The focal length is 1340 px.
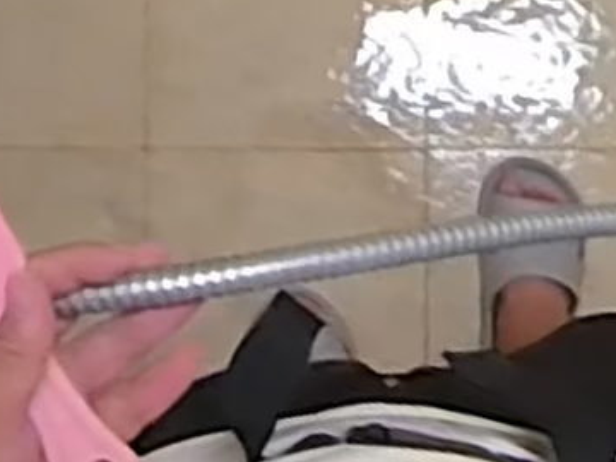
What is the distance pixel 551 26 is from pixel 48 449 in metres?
1.002

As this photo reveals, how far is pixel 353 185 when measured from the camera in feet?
4.520

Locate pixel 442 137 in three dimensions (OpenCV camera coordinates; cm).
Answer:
(13.6, -9.6, 136.7)

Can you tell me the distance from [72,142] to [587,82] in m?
0.528

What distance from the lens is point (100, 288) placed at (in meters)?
0.454

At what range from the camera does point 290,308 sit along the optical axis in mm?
757

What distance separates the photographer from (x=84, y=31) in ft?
4.517

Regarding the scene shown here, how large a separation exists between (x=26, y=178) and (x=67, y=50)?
14.2 centimetres

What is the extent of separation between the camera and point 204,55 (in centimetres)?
138.0

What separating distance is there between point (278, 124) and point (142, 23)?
177 millimetres

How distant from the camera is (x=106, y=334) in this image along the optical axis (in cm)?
48.2

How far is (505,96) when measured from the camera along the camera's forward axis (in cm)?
136.2

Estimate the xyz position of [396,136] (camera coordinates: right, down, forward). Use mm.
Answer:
(90, -98, 1376)

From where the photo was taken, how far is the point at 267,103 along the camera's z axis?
4.526 ft

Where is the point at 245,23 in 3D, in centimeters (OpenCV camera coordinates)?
(-6.5, -21.6, 137.8)

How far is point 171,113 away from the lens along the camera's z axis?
4.514 feet
